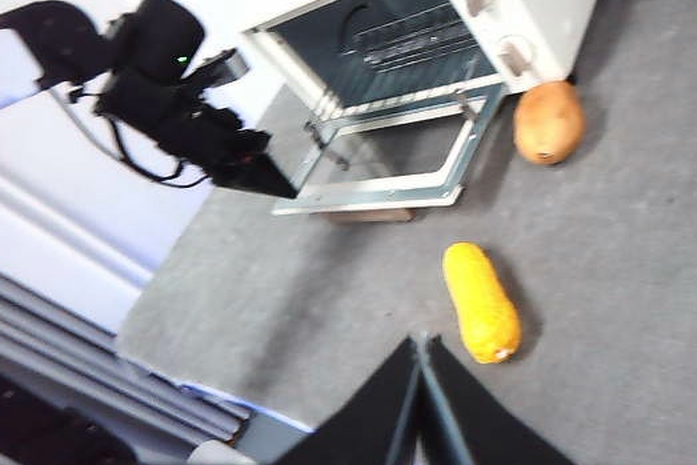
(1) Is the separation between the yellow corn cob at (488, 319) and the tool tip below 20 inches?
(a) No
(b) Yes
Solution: b
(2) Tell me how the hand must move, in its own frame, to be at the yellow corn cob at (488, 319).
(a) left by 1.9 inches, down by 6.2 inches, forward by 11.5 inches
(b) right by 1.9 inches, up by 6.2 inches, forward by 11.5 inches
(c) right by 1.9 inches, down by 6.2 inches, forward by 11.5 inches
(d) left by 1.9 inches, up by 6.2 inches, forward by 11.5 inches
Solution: c
